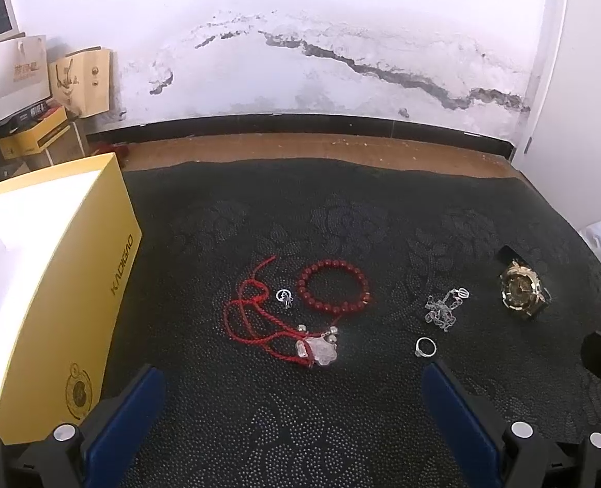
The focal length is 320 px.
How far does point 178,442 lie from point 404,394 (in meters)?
0.172

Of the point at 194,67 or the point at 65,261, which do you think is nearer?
the point at 65,261

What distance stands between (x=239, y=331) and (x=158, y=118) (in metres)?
1.559

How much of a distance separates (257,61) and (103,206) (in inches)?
53.44

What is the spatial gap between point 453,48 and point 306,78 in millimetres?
774

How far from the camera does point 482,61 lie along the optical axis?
49.95 inches

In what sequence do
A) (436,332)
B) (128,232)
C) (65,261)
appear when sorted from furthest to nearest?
(128,232), (436,332), (65,261)

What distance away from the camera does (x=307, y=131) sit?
156.6 centimetres

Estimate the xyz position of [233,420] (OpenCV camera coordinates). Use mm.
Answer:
(-47, 124, 196)

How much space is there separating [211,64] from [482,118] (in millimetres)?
1455

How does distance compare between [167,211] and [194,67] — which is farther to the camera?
[194,67]

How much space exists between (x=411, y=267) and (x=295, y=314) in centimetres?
13.3

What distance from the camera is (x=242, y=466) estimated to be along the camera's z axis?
6.77 inches

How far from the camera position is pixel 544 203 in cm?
45.1

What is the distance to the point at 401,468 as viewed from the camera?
0.565 ft

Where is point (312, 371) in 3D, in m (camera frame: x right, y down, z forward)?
(0.009, 0.097, 0.229)

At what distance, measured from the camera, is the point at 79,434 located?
0.057 metres

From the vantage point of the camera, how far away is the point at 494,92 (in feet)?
4.533

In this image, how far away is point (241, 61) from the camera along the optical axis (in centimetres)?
129.9

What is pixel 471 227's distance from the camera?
37.2 centimetres

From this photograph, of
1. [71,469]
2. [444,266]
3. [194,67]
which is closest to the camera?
[71,469]

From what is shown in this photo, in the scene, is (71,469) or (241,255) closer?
(71,469)

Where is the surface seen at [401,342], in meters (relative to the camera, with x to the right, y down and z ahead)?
(0.086, 0.082, 0.250)
